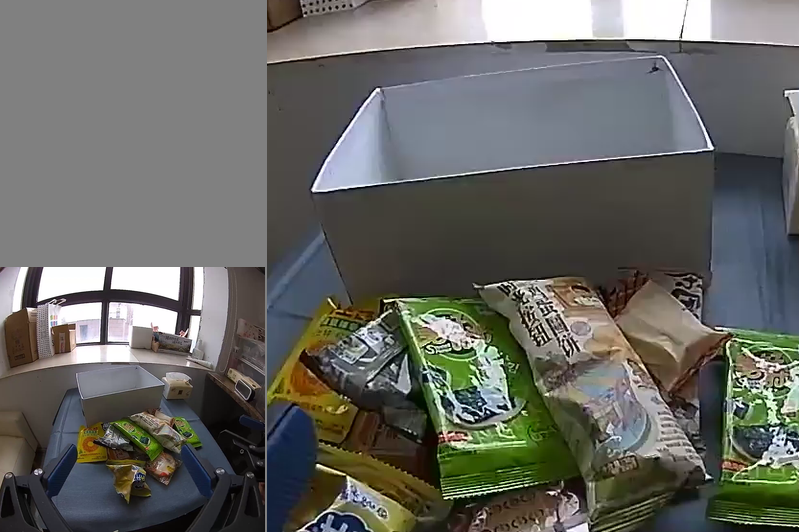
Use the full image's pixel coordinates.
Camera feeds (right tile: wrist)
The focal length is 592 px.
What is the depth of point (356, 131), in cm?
50.3
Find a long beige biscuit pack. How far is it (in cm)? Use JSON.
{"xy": [596, 388], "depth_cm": 30.3}
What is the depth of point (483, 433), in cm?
30.3
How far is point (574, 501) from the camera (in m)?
0.296
